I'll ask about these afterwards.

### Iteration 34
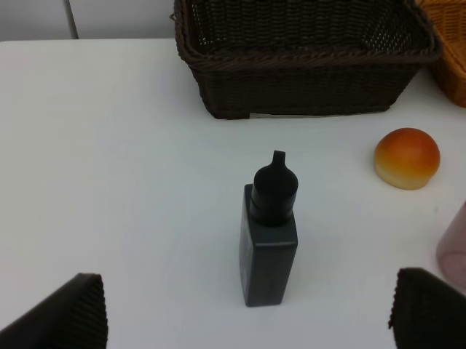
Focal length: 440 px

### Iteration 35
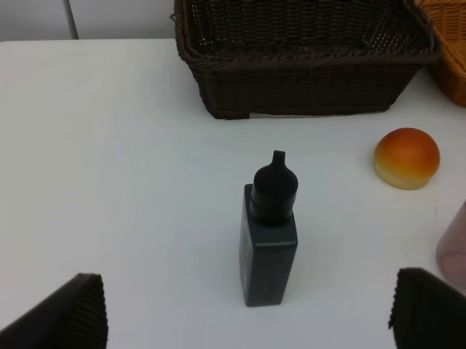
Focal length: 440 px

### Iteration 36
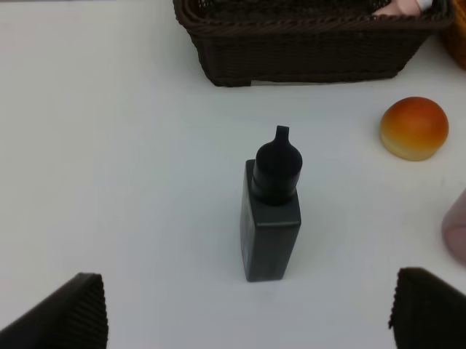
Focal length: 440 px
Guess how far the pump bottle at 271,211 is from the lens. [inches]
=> Approximately 11.3 inches
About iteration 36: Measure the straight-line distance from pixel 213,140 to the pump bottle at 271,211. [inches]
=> Approximately 7.7 inches
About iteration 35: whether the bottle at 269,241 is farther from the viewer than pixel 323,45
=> No
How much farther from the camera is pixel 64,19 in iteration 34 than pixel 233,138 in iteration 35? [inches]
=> 4.6 inches
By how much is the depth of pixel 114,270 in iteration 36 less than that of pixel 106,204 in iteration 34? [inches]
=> 2.7 inches
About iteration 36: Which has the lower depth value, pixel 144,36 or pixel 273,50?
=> Pixel 273,50
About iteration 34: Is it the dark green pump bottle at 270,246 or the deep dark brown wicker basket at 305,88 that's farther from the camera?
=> The deep dark brown wicker basket
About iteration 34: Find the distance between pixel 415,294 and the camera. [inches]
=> Approximately 4.2 inches
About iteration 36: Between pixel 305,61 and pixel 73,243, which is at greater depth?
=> Pixel 305,61
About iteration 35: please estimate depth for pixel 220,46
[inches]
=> Approximately 24.4 inches
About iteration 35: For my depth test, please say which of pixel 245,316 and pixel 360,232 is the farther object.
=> Pixel 360,232
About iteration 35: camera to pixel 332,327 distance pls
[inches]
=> Approximately 14.9 inches
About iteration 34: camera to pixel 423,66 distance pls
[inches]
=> Approximately 19.1 inches
